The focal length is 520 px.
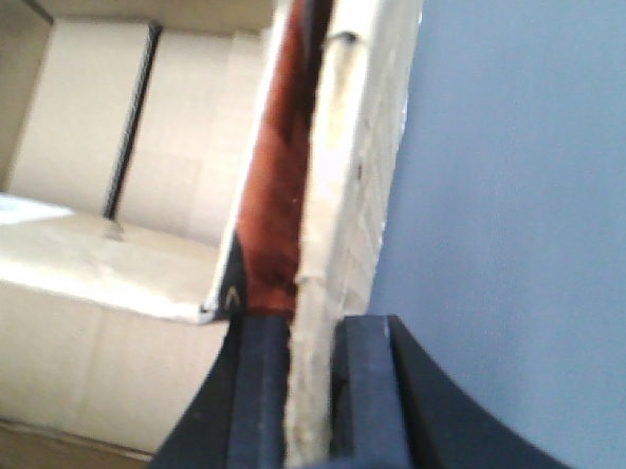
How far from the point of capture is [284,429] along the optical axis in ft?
0.26

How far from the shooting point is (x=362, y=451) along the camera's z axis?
73 mm

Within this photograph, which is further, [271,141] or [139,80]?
[139,80]

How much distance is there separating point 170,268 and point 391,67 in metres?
0.09

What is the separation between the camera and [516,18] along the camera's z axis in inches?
21.44

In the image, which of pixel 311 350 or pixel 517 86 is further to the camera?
pixel 517 86

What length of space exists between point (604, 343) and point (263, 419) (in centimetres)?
44.3

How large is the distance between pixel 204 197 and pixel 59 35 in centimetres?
15.8

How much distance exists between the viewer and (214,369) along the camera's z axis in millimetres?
90

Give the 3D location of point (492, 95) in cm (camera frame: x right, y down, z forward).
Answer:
(18.3, -14.2, 52.4)

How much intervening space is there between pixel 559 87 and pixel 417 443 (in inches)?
21.00

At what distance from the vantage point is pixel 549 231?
475 millimetres

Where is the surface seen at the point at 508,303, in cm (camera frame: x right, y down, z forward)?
(17.1, 6.0, 45.9)

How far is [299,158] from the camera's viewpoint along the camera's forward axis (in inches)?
4.77

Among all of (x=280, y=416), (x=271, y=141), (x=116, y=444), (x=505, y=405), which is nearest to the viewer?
(x=280, y=416)

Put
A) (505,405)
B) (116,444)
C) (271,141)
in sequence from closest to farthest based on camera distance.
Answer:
(271,141) < (116,444) < (505,405)

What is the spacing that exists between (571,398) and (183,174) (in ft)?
1.16

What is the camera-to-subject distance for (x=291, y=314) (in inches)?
3.99

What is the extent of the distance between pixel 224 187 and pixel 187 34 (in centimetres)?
10.9

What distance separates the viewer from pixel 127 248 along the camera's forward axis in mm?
174

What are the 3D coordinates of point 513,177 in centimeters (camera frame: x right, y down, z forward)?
(19.1, -5.4, 49.5)

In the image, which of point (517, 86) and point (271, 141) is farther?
point (517, 86)

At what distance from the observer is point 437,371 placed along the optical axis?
0.284ft
